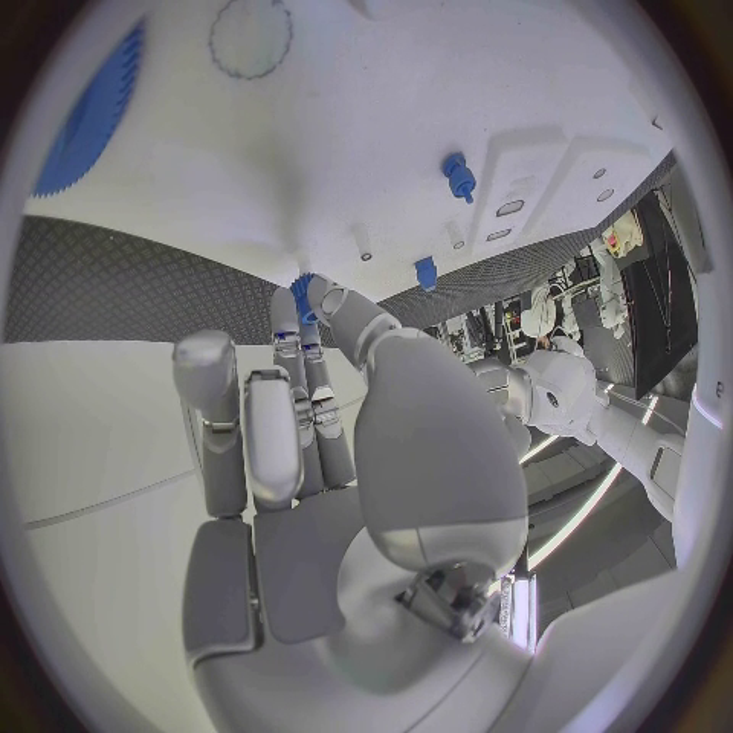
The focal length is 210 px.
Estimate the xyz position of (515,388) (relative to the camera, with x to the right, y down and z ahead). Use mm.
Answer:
(186, 21, 204)

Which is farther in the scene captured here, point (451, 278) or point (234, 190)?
point (451, 278)

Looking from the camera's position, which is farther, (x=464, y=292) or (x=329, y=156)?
(x=464, y=292)

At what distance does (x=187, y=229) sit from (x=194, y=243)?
0.011 metres

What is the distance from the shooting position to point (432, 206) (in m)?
0.118

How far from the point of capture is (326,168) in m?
0.078

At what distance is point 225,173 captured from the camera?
0.060m

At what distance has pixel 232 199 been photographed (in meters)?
0.073

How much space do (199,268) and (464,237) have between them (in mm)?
208

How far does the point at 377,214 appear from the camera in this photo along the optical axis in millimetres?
117

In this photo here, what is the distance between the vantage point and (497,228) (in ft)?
0.465

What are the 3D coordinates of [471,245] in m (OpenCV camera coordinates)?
(0.106, -0.092, 0.166)

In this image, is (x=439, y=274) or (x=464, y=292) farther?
(x=464, y=292)

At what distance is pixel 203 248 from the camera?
89mm

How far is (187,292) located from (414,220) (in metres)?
0.170

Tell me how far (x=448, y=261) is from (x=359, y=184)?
151 mm

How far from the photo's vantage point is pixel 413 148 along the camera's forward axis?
0.249 ft
